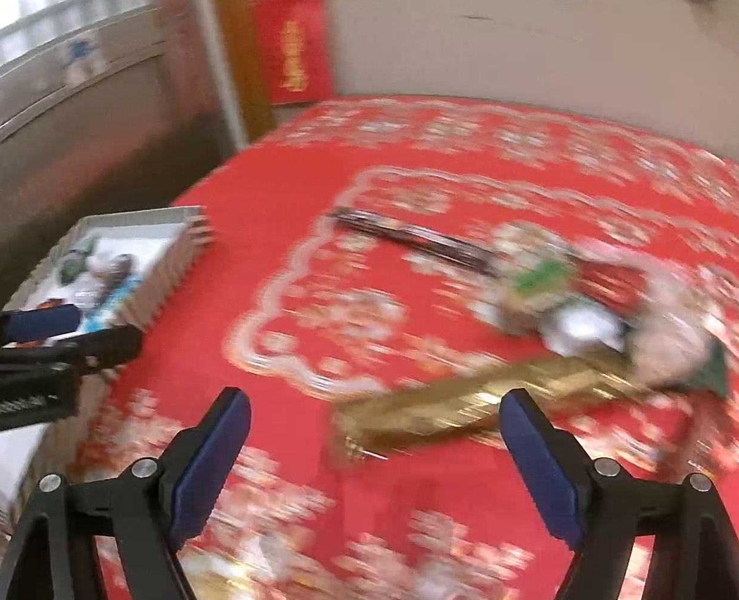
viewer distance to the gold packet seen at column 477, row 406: 16.7 cm
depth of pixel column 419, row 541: 14.8 cm
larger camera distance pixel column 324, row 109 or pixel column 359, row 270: pixel column 324, row 109
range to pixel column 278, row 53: 64.3 cm
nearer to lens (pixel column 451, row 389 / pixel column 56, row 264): pixel column 451, row 389
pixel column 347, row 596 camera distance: 13.1 cm
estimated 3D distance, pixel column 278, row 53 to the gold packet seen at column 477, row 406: 78.7 cm
